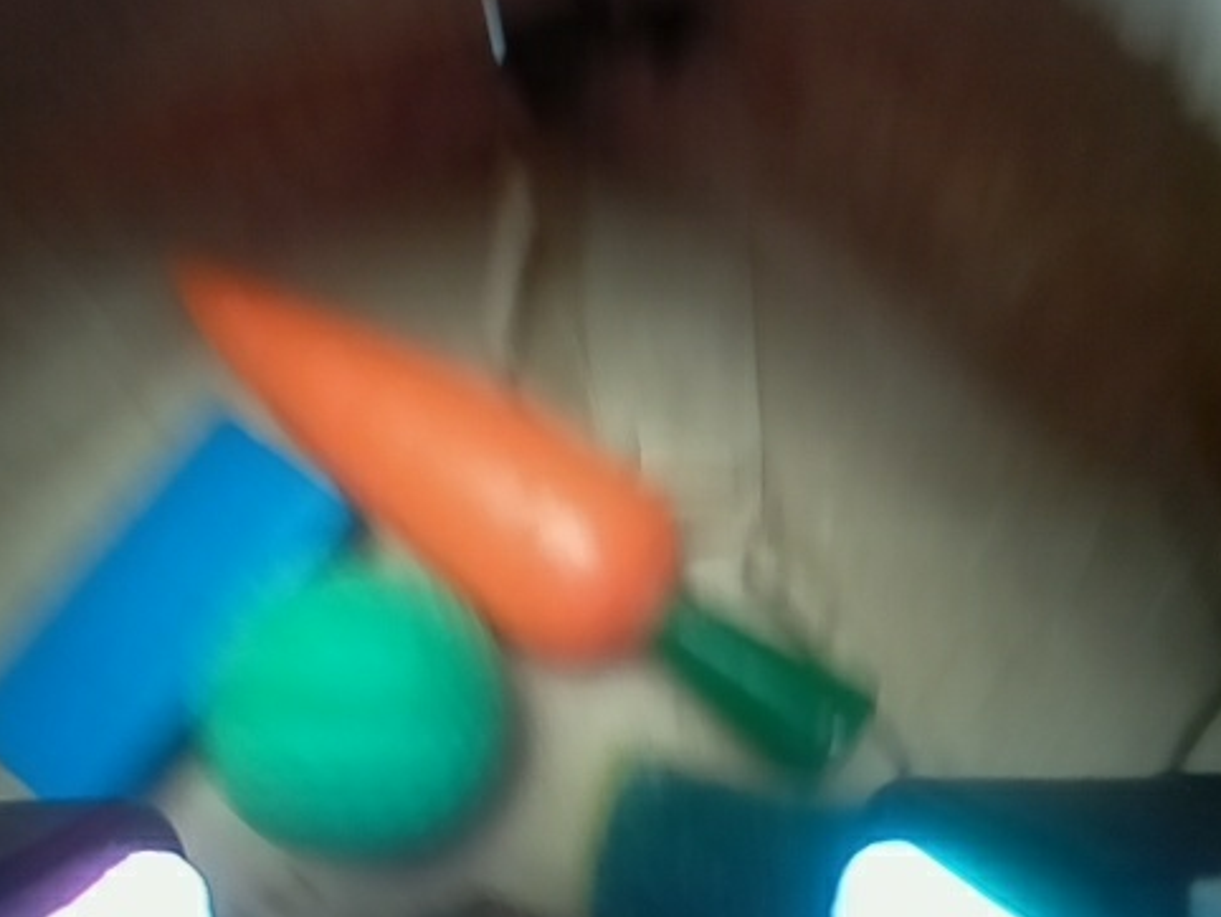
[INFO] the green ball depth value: 10.6 centimetres.
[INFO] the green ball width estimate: 4.0 centimetres.
